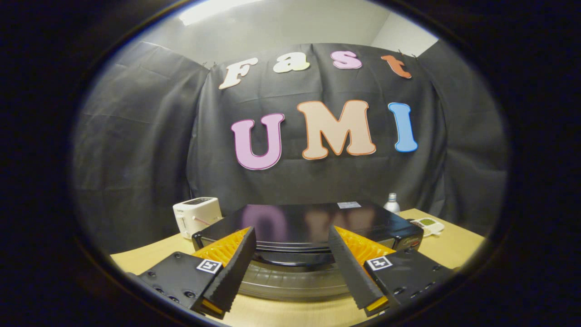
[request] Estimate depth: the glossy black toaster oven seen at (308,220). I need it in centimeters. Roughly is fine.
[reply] 24 centimeters
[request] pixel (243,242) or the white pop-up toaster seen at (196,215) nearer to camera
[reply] pixel (243,242)
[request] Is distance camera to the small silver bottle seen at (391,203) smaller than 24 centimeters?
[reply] no
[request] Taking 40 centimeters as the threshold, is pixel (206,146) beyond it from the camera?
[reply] yes
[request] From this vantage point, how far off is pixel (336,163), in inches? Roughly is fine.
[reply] 25 inches
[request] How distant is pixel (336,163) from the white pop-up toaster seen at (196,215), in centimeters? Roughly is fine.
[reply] 61 centimeters
